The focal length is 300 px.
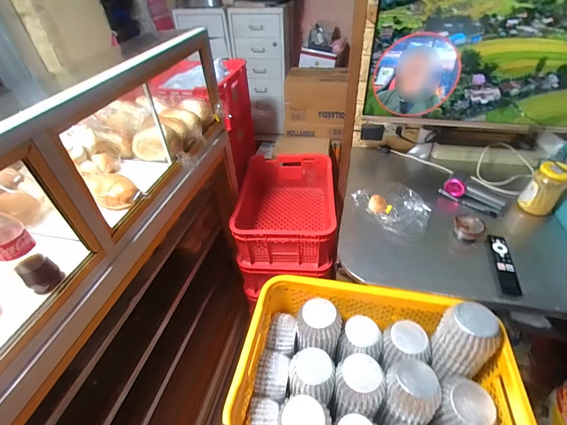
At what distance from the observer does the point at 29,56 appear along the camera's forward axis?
3.305 feet

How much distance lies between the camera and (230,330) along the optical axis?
4.227 feet

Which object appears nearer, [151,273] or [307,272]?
[151,273]

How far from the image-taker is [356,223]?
0.839 m

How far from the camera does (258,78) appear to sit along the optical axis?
161.8cm

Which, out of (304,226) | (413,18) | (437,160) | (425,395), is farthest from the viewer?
(304,226)

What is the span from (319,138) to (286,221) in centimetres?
46.4

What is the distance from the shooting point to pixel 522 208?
0.830 meters

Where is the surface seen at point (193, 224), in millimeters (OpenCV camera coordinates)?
(-321, 41, 1078)

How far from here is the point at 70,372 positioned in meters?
0.615

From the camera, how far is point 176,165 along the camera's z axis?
809 mm

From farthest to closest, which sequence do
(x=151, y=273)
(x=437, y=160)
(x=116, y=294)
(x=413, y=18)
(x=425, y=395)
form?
(x=437, y=160)
(x=151, y=273)
(x=413, y=18)
(x=116, y=294)
(x=425, y=395)

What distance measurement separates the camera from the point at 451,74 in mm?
788

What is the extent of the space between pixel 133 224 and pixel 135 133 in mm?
305

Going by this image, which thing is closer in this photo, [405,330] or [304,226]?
[405,330]

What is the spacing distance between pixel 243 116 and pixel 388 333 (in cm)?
101.2

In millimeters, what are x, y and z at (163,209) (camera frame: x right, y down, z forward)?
(-299, -6, 756)

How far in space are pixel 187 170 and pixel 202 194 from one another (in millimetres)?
273

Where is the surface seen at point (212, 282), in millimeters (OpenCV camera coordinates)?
(-285, 282, 1221)

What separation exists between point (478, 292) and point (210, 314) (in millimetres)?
935

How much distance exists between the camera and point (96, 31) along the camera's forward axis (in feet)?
3.887

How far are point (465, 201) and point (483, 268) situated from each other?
0.234m

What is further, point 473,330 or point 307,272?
point 307,272
